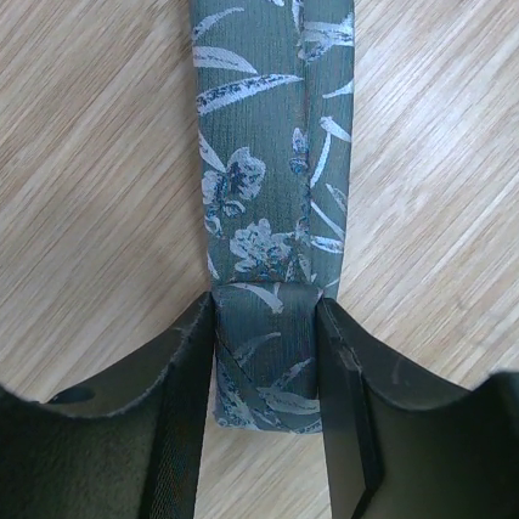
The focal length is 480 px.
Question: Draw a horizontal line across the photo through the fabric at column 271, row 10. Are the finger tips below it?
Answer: yes

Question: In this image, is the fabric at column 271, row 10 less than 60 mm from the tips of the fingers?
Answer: no

